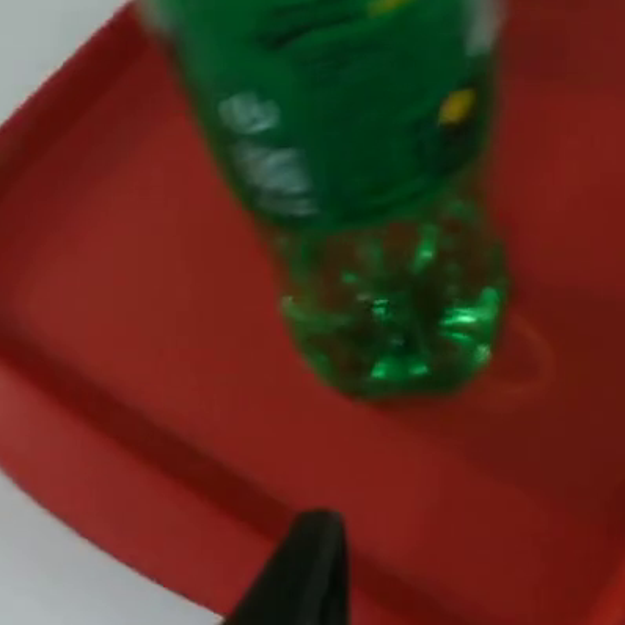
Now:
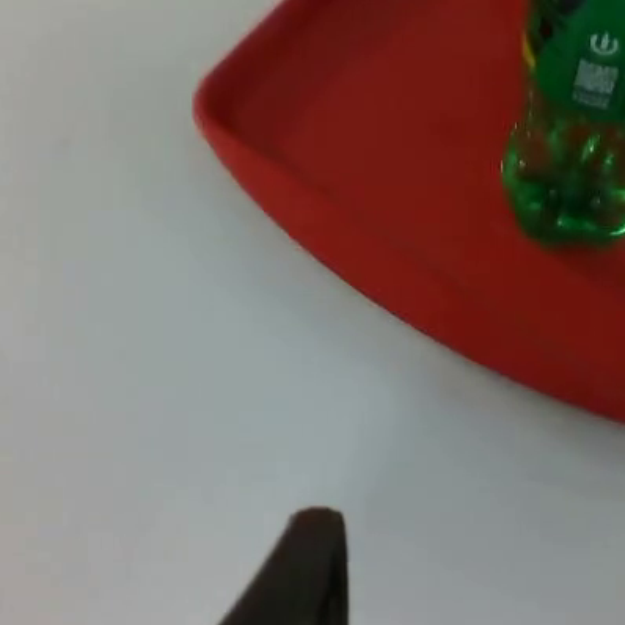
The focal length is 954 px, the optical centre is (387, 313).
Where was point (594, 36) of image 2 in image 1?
[234, 103]
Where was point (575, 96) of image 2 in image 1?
[262, 203]
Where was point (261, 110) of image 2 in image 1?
out of view
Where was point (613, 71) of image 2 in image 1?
[294, 154]
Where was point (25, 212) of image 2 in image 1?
out of view
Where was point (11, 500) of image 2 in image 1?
out of view
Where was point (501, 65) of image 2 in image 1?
hidden
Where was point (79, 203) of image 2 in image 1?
out of view
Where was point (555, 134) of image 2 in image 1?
[291, 256]
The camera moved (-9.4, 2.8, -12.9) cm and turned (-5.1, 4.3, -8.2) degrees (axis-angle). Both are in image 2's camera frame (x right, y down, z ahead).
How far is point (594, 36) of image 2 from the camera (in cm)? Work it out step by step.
Match in image 1: (234, 103)
Lens distortion: small
Corrected for the turn = (234, 103) rotated by (5.1, -4.3, 8.2) degrees = (194, -17)
Shift in x = 194 − 594 = -400 px
Pixels from centre = 194 − 387 = -193 px
Depth = (focal length × move right − pixels from centre × move ahead) / shift = (954 × (-9.4) − (-193) × (-12.9)) / (-400) = (-8967.6 − 2489.7) / (-400) = -11457.3 / (-400) = 28.6 cm
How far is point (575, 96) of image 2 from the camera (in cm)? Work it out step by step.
Match in image 1: (262, 203)
Lens distortion: small
Corrected for the turn = (262, 203) rotated by (5.1, -4.3, 8.2) degrees = (210, 92)
Shift in x = 210 − 575 = -365 px
Pixels from centre = 210 − 387 = -177 px
Depth = (focal length × move right − pixels from centre × move ahead) / shift = (954 × (-9.4) − (-177) × (-12.9)) / (-365) = (-8967.6 − 2283.3) / (-365) = -11250.9 / (-365) = 30.8 cm
